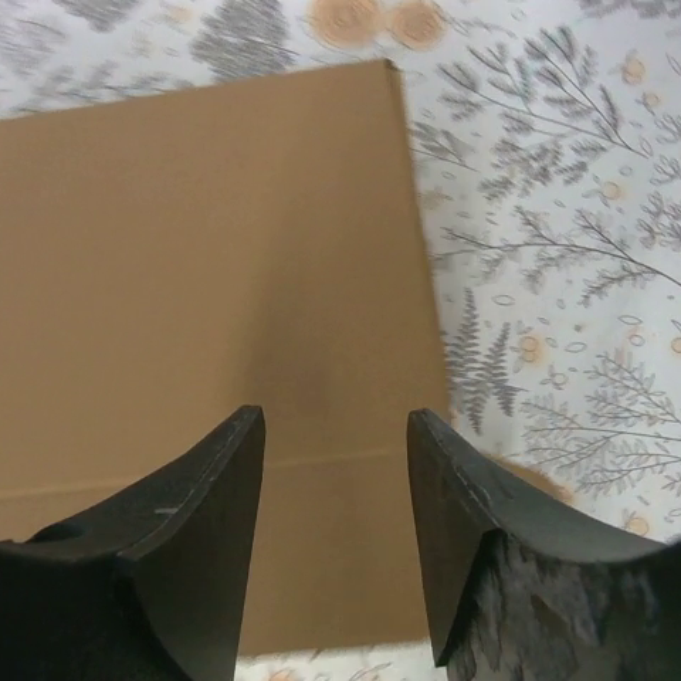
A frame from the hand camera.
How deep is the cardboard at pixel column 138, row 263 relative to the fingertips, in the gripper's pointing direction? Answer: ~102 millimetres
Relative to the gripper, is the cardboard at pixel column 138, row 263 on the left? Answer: yes
